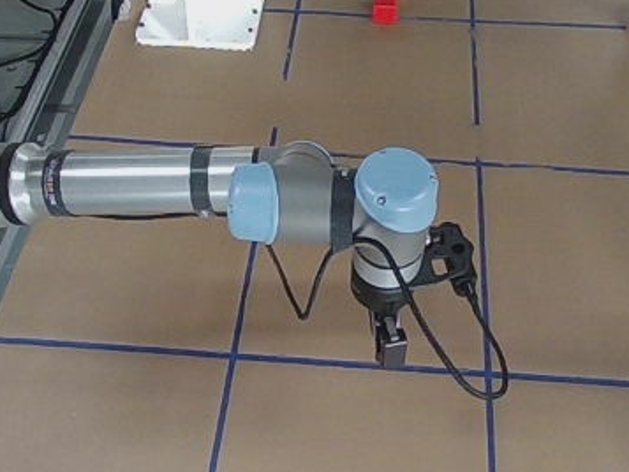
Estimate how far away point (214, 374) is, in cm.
100.7
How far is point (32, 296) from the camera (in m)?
1.082
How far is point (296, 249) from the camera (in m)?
1.131
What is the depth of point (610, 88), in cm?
135.2
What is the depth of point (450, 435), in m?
0.957
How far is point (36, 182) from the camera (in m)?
0.717
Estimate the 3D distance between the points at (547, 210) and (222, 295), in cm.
59.3
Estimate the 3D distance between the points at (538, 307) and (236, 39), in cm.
82.9
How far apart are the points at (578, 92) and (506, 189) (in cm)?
30.2
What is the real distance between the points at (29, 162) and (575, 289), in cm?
84.1
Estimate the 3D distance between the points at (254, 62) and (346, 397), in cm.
73.3
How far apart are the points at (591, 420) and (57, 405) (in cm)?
80.0
